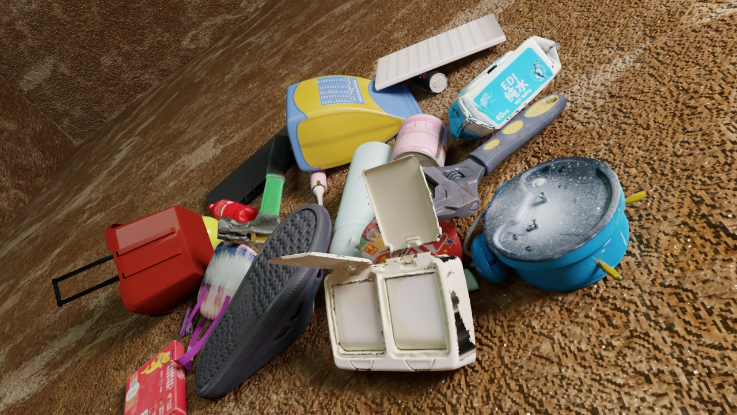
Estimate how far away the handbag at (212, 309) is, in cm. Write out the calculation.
Edge pixels: (242, 244), (177, 363)
Actual size ≈ 18.3 cm
Apparent size = √((242 - 177)² + (363 - 244)²) = 136 px
Focal length ≈ 530 px
Depth = focal length × actual size / apparent size = 530 × 18.3 / 136 = 71.3 cm
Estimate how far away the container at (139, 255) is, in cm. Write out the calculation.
Edge pixels: (55, 295), (213, 248)
Actual size ≈ 25.2 cm
Apparent size = √((213 - 55)² + (295 - 248)²) = 165 px
Depth = focal length × actual size / apparent size = 530 × 25.2 / 165 = 80.9 cm
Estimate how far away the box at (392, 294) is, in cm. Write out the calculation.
Edge pixels: (367, 169), (453, 369)
Actual size ≈ 18.8 cm
Apparent size = √((453 - 367)² + (369 - 169)²) = 218 px
Depth = focal length × actual size / apparent size = 530 × 18.8 / 218 = 45.7 cm
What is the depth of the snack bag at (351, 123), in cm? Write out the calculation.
Edge pixels: (285, 111), (422, 112)
Actual size ≈ 22.0 cm
Apparent size = √((422 - 285)² + (112 - 111)²) = 137 px
Depth = focal length × actual size / apparent size = 530 × 22.0 / 137 = 85.1 cm
